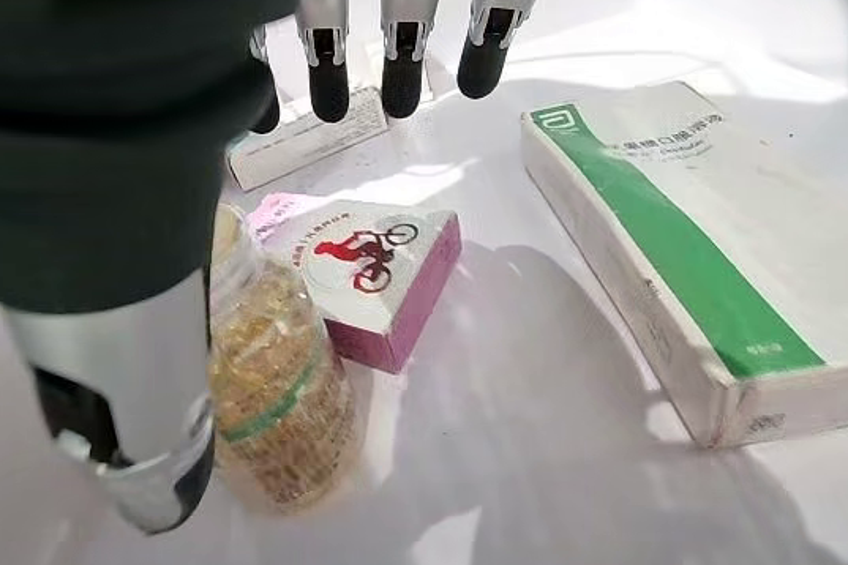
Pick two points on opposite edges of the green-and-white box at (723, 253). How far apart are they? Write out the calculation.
Physical size ≈ 9.2 cm
Opposite edges: (624, 316), (830, 188)
Size in the image = √((830 - 624)² + (316 - 188)²) = 243 px
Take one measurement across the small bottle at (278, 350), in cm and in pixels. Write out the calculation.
Physical size ≈ 8.1 cm
Opposite edges: (272, 257), (290, 511)
Size in the image = √((290 - 272)² + (511 - 257)²) = 255 px
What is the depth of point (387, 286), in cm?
19.0
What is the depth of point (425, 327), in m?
0.201
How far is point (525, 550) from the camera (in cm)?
13.1
